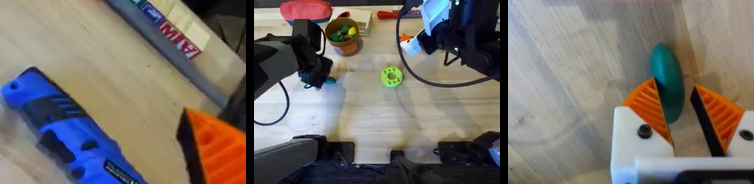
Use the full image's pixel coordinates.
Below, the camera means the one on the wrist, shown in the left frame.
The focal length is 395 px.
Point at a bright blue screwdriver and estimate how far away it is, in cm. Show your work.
Position in the image: (90, 162)
Edges: (75, 181), (117, 143)
Span in pixels = sqrt((117 - 75)^2 + (181 - 143)^2) = 57 px
True span: about 5.1 cm
Depth = focal length * true span / span in pixels = 395 * 5.1 / 57 = 35.3 cm
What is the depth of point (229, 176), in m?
0.14
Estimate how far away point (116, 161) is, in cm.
35.1
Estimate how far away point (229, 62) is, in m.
0.52
